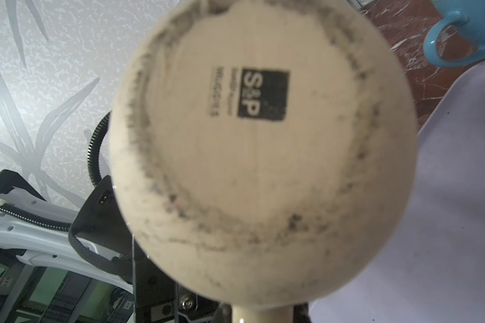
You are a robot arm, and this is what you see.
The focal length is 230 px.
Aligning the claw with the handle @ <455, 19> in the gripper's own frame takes 19.8 centimetres to the right and 11.1 centimetres up.
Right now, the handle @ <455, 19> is 30.2 centimetres from the gripper tips.
